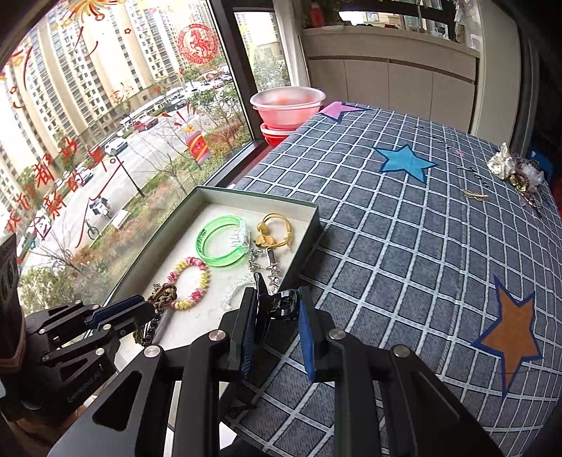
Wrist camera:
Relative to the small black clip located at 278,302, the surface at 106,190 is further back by 52.1 centimeters.
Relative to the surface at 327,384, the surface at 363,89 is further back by 89.6 centimeters.
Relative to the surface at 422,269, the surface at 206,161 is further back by 83.1 centimeters.
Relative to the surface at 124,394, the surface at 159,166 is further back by 77.0 centimeters.
